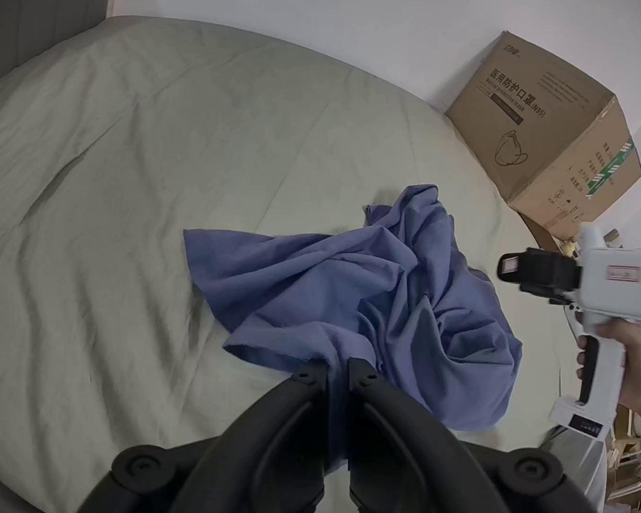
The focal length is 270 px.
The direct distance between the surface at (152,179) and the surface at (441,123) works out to 0.942 m.
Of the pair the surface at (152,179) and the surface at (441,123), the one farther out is the surface at (441,123).
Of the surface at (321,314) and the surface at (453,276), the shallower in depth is the surface at (321,314).
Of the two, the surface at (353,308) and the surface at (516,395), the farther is the surface at (516,395).
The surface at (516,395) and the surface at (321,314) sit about 0.320 m from each other.
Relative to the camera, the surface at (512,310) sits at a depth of 0.379 m.
